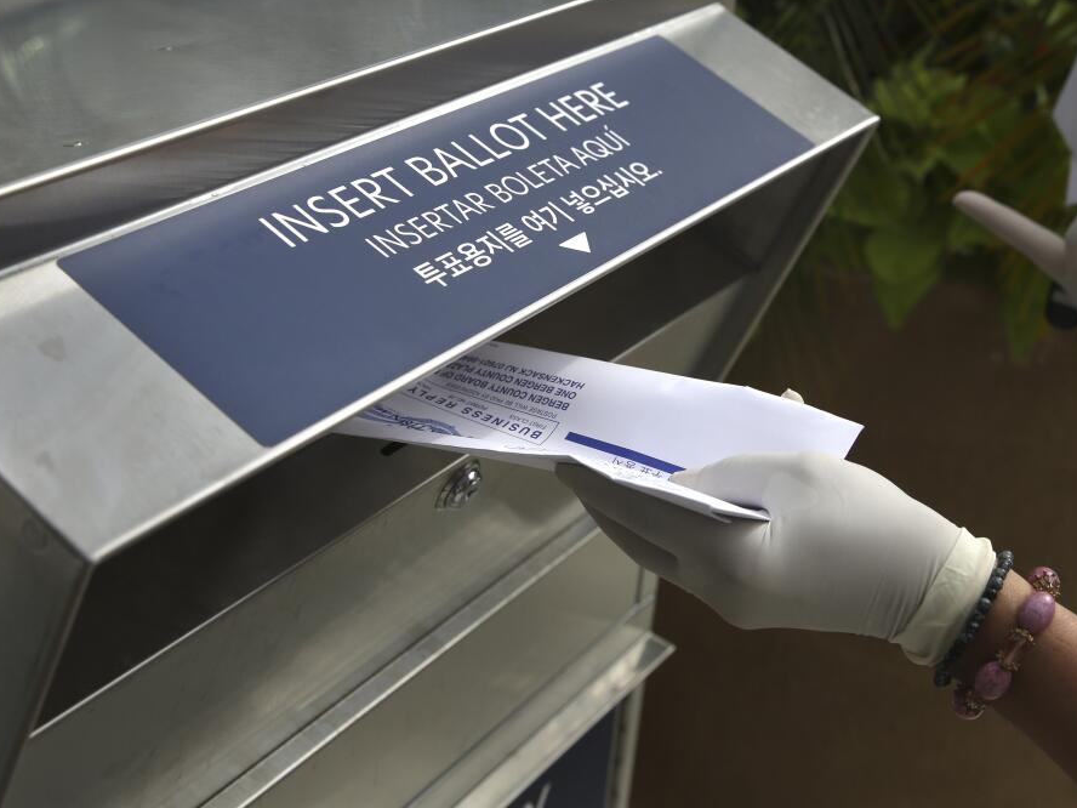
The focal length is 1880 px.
Prompt: Depth estimate for pixel column 24, row 531, please. (Unit: mm)
Response: 530

Prompt: What depth does the camera see the white latex glove at column 803, row 547 at (mm)?
Response: 683

Prompt: Nearer to camera: pixel column 553, row 78, or pixel column 97, row 656?
Response: pixel column 97, row 656

Prompt: Can you estimate how far the beaded bracelet at column 1013, row 648 is from the black bead bracelet at column 974, row 619 (mm)?
Response: 23

Prompt: Tell me the distance from the camera to the beaded bracelet at column 1013, row 648. (Unit: mm)
Response: 734

Prompt: Between the white latex glove at column 803, row 547 and pixel column 97, row 656, what's the distance (mm)?
Response: 248

Prompt: How far away does the black bead bracelet at column 974, row 619 sit from the point where this was shot (mm)?
Response: 725

Prompt: Let me know the depth of pixel column 512, row 393. (Unit: mm)
Response: 645

